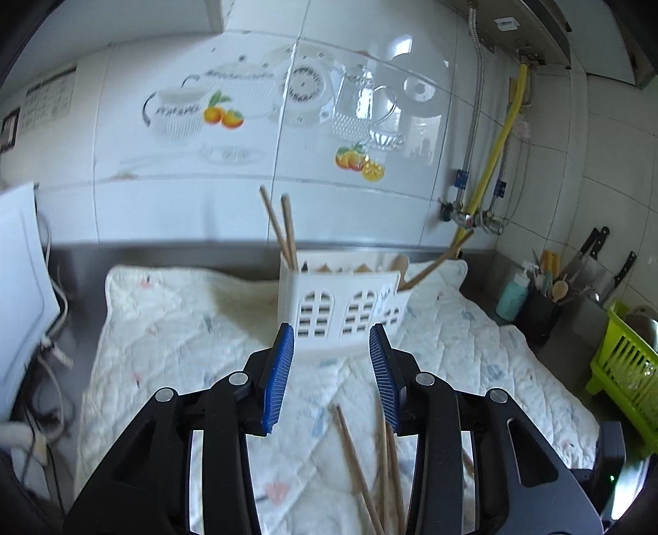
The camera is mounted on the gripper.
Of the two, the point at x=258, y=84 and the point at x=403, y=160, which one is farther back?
The point at x=403, y=160
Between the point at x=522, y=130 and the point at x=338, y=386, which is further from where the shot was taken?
The point at x=522, y=130
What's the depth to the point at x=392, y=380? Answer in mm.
77 millimeters
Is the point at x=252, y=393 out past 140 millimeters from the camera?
No
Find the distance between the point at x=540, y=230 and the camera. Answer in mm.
514 millimeters
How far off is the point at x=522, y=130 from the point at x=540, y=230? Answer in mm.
280 millimeters
